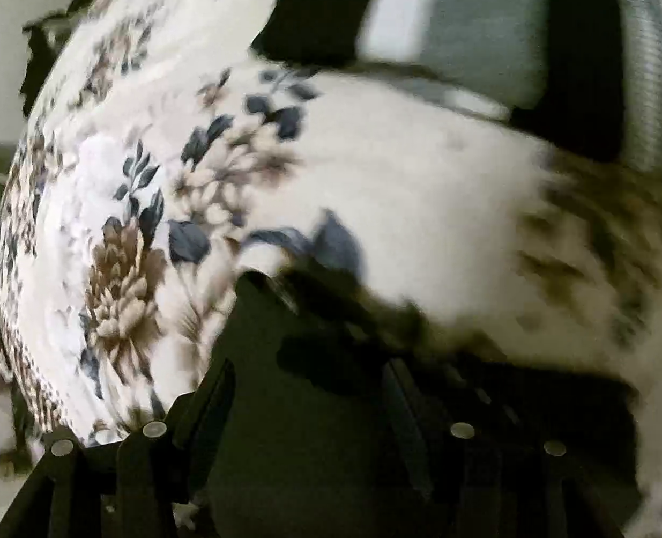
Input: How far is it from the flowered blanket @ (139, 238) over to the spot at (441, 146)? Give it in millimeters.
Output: 275 millimeters
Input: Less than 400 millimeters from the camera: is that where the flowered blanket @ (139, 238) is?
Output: Yes
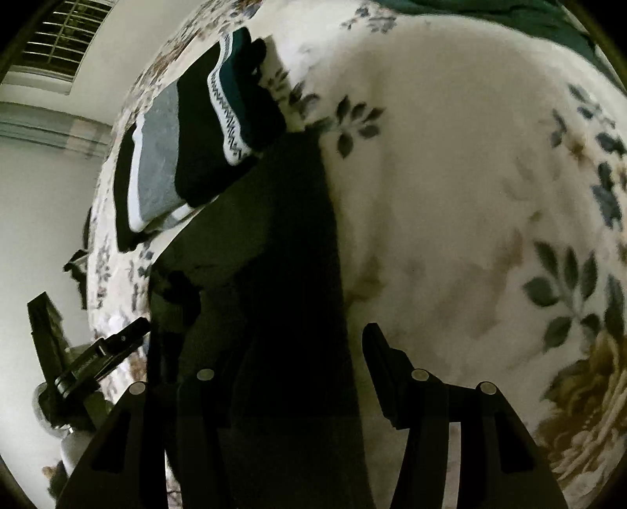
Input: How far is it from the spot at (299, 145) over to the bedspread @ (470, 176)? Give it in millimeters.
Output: 140 millimeters
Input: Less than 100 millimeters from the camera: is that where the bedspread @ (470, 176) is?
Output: No
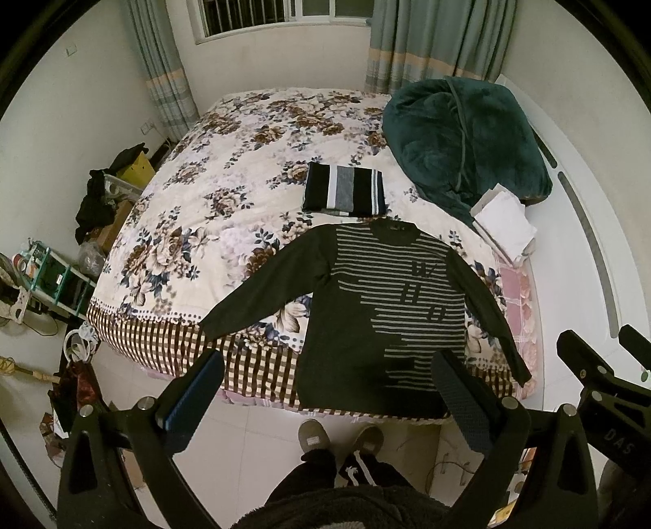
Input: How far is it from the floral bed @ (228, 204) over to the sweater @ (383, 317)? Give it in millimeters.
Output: 704 millimeters
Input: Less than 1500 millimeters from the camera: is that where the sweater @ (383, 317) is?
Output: Yes
